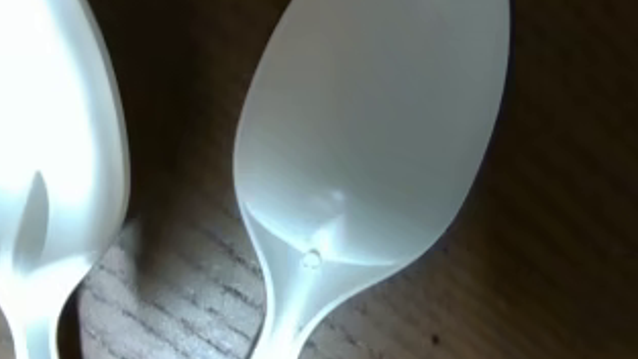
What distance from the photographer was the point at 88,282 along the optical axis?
11.8 centimetres

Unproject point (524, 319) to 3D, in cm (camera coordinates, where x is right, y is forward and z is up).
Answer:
(3.7, 11.6, -2.5)

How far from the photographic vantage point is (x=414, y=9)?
0.324ft

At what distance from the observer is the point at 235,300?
11.7 cm

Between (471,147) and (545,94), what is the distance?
0.045 ft

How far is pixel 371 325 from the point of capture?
0.118 metres

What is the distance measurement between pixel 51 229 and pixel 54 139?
0.015 metres

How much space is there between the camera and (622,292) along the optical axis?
11.4 cm

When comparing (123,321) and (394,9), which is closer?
(394,9)

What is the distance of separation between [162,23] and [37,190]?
3.3 cm

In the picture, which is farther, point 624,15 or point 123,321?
point 123,321

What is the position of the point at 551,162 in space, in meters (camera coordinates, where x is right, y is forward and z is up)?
(0.038, 0.107, 0.003)

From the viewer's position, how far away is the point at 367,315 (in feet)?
0.384

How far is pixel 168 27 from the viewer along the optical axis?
103mm

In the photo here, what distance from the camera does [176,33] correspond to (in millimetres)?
103

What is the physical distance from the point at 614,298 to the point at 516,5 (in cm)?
5.4

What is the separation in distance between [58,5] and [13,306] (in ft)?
0.173

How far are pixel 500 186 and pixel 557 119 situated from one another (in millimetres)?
14

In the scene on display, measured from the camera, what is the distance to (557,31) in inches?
3.97

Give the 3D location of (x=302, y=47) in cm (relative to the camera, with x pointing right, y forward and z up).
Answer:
(-0.2, 10.2, 2.0)
